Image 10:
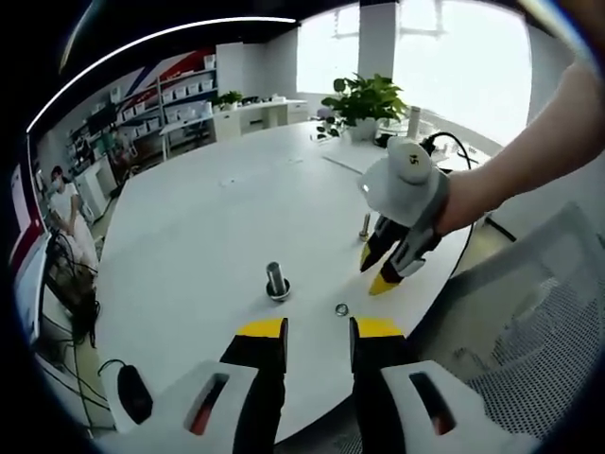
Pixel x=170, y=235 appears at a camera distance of 38.8cm.
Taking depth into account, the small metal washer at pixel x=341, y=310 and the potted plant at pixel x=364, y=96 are 92.0cm apart.
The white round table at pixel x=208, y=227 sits 41.0cm from the camera.
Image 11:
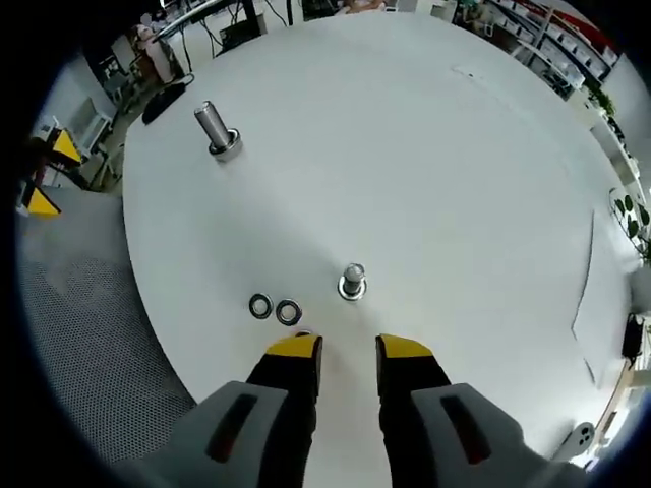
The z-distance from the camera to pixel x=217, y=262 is 15.8cm.
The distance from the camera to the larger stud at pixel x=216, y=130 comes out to 15.4cm.
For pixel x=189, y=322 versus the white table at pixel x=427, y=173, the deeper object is the white table at pixel x=427, y=173.
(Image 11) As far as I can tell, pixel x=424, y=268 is 15.3cm from the camera.
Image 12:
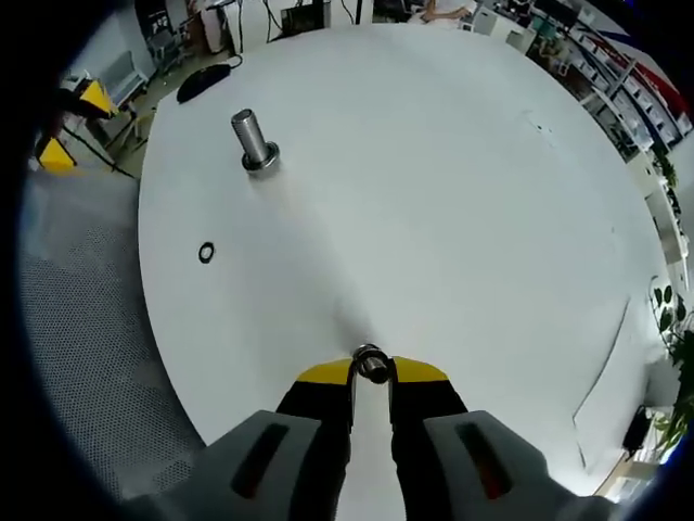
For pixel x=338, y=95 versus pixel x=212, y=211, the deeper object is pixel x=338, y=95.
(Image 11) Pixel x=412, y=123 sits 19.9cm from the camera.
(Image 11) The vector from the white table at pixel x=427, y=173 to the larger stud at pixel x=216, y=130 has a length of 20.0cm.
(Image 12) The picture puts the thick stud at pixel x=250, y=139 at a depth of 14.9cm.
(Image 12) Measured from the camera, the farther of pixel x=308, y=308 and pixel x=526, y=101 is pixel x=526, y=101.
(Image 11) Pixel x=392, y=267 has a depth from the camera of 15.4cm.
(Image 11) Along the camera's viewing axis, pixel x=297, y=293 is 15.0cm out.
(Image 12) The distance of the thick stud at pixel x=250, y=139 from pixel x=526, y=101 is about 48.5cm.
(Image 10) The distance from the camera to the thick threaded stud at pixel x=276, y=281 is 25.7cm.
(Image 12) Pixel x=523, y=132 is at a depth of 24.1cm.
